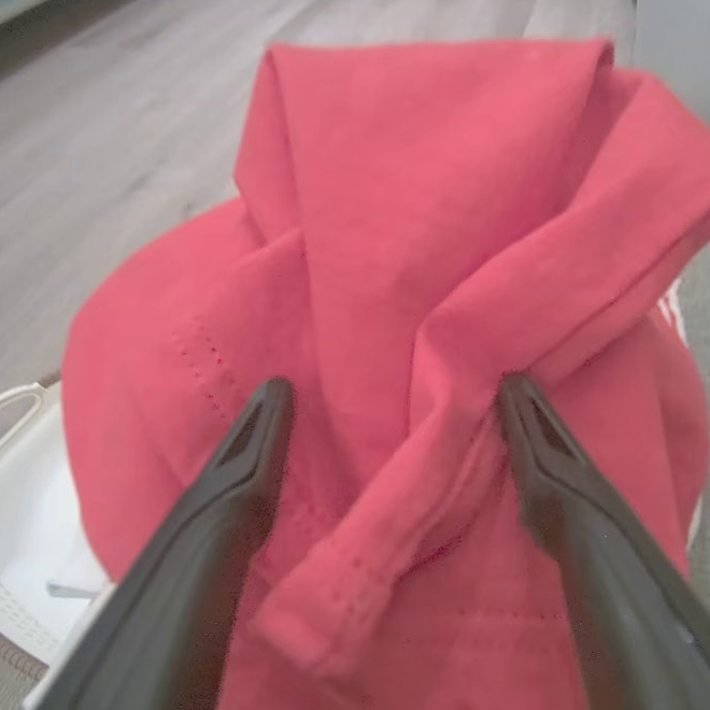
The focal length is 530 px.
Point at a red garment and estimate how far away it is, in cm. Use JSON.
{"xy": [486, 184], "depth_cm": 10.0}
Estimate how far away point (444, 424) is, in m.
0.088
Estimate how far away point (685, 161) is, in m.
0.101
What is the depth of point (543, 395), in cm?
10.1
